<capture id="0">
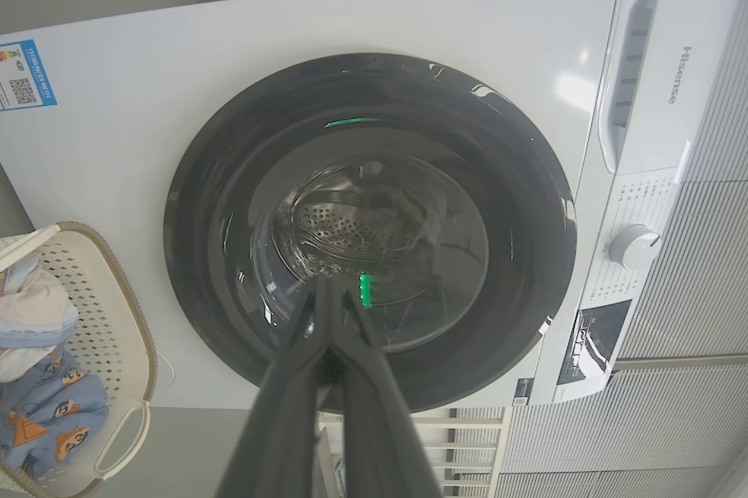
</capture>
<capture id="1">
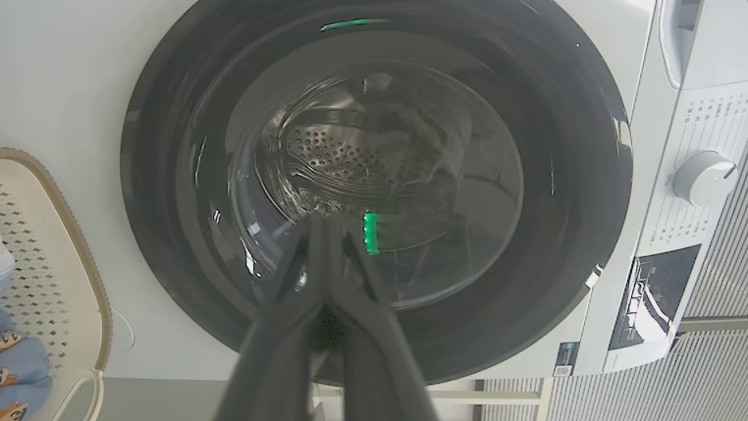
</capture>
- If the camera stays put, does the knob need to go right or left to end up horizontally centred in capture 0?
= left
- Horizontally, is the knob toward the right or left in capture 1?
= right
